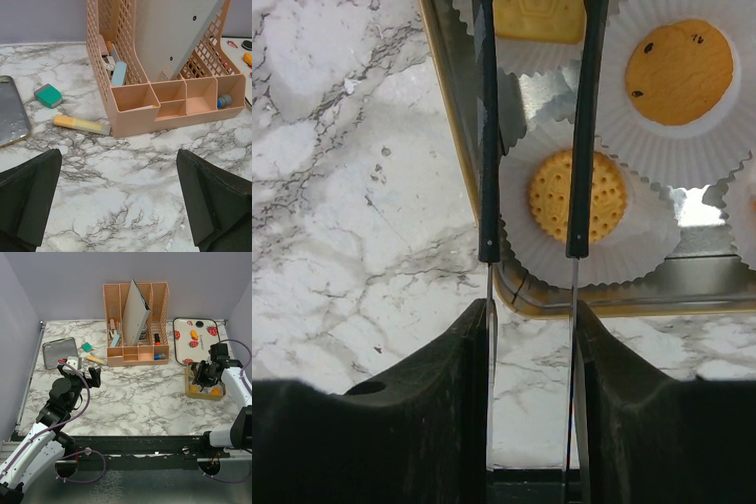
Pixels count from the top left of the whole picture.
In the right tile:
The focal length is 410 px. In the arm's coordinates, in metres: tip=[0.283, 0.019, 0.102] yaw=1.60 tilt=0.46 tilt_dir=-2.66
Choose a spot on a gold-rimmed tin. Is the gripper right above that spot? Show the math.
Gold-rimmed tin: pixel (451, 116)
Going straight down, the gripper lands at: (569, 232)
Error right in the image ~ -0.037 m
Error up in the image ~ 0.062 m
Image right, in the arm's axes = (cos(yaw), sin(yaw)) = (cos(1.60), sin(1.60)) = (-0.029, 1.000)
Image up, in the arm's axes = (-sin(yaw), cos(yaw)) = (-1.000, -0.029)
Move = error right * image right + error up * image up = -0.037 * (-0.029, 1.000) + 0.062 * (-1.000, -0.029) = (-0.061, -0.039) m
Goal = tip + move = (0.283, 0.019) + (-0.061, -0.039) = (0.222, -0.020) m
Length of the move = sqrt((-0.061)**2 + (-0.039)**2) = 0.072 m
Lined up (within 0.02 m)? 0.072 >= 0.02, so no
